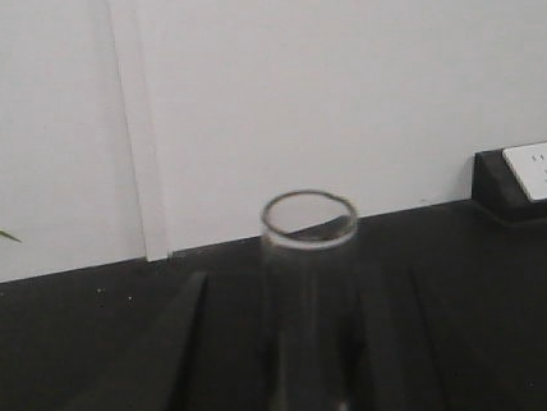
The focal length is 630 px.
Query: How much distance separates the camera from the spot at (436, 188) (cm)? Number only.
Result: 85.3
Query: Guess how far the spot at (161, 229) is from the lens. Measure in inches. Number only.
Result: 30.1
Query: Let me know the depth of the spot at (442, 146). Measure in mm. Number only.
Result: 828
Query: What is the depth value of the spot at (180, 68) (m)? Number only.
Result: 0.698
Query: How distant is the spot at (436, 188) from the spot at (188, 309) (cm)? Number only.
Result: 78.3
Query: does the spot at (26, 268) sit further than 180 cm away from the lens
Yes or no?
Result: No.
